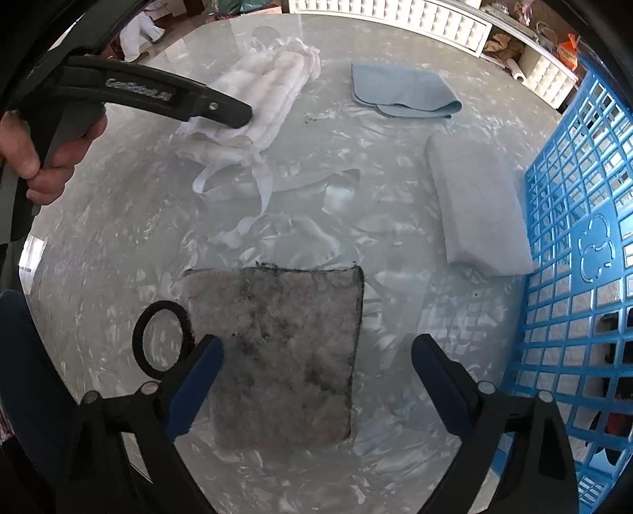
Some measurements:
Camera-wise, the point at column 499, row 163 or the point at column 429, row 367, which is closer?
the point at column 429, row 367
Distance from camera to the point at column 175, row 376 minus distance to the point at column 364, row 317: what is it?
-56 millimeters
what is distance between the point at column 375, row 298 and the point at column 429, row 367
50 millimeters
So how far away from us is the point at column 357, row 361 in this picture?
123 millimeters
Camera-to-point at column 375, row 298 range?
131 millimeters
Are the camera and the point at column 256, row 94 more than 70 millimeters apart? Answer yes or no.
yes
